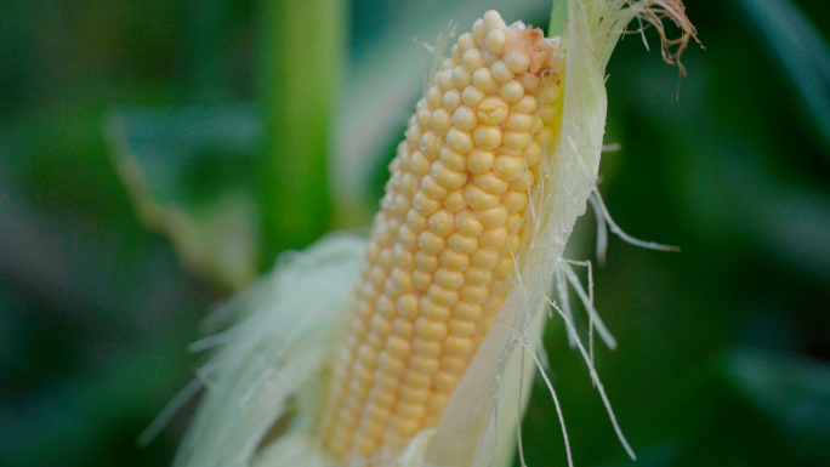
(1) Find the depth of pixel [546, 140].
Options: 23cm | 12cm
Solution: 23cm
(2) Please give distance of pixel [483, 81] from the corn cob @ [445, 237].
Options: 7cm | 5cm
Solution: 5cm
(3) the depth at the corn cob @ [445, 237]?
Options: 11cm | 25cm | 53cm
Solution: 25cm
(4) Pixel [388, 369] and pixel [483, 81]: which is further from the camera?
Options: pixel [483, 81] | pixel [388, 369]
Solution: pixel [388, 369]
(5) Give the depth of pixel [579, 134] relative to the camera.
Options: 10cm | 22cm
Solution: 22cm
